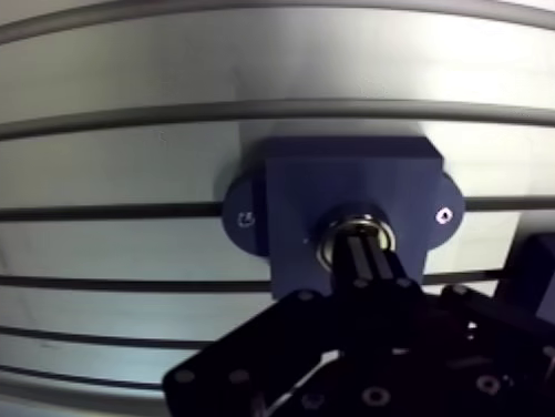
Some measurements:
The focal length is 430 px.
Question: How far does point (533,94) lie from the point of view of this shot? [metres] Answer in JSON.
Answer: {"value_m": 0.174}

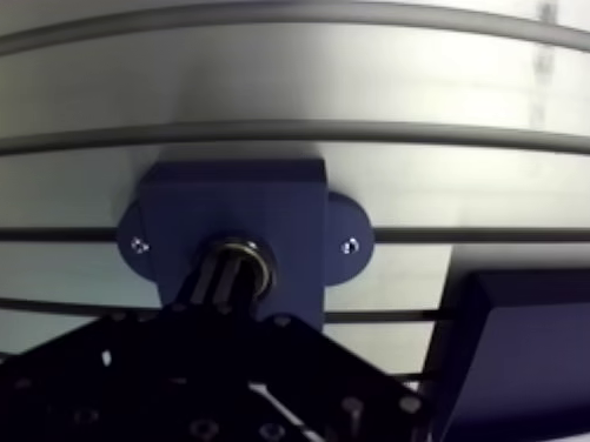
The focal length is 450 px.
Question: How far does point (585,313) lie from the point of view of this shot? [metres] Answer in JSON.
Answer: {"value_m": 0.224}

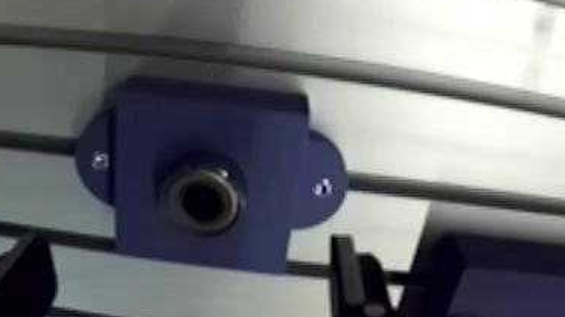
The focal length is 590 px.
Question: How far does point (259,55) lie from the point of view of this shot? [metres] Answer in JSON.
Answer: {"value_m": 0.240}

